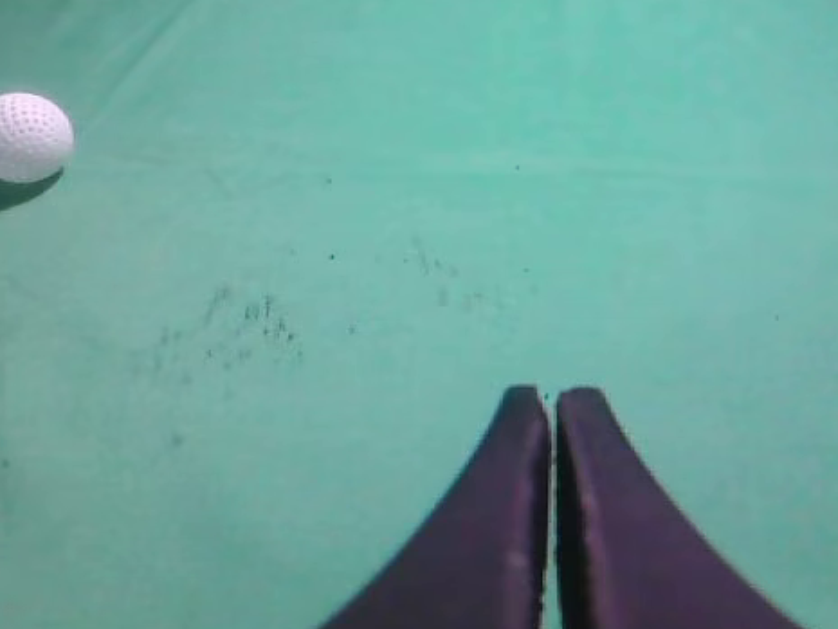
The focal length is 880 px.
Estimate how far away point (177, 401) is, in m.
0.29
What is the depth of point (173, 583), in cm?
24.4
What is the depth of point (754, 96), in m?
0.43
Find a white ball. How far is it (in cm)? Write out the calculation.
Location: (20, 134)
Endpoints: (22, 94), (22, 182)
Apparent size = 182 - 94 = 88 px
True size ~ 3.8 cm
Distance = focal length * true size / apparent size = 880 * 3.8 / 88 = 38.0 cm
